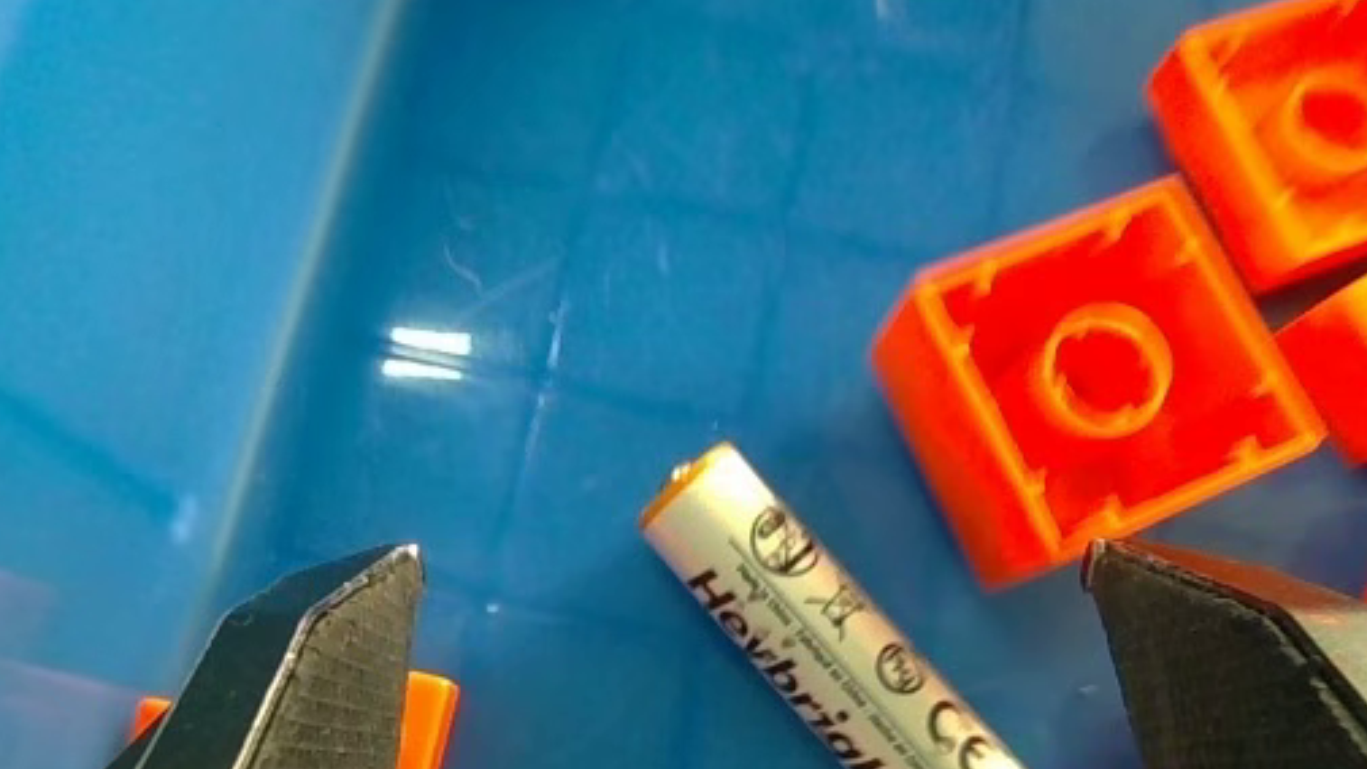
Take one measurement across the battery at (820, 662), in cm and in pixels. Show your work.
Real span: about 1.5 cm
Endpoints: (782, 697), (878, 609)
Span in the image = sqrt((878 - 782)^2 + (697 - 609)^2) = 130 px
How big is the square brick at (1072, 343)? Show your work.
Real span: about 3.5 cm
Endpoints: (1022, 237), (1155, 518)
Span in the image = sqrt((1155 - 1022)^2 + (518 - 237)^2) = 311 px
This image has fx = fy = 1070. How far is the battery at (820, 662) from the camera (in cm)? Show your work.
Depth = focal length * real span / span in the image = 1070 * 1.5 / 130 = 12.3 cm
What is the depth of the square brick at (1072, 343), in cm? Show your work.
Depth = focal length * real span / span in the image = 1070 * 3.5 / 311 = 12.0 cm
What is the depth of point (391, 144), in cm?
14.9
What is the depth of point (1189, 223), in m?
0.121
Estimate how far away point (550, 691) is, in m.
0.135
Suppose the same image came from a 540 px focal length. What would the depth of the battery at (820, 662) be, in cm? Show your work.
Depth = focal length * real span / span in the image = 540 * 1.5 / 130 = 6.2 cm
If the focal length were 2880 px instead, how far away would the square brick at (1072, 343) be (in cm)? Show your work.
Depth = focal length * real span / span in the image = 2880 * 3.5 / 311 = 32.4 cm
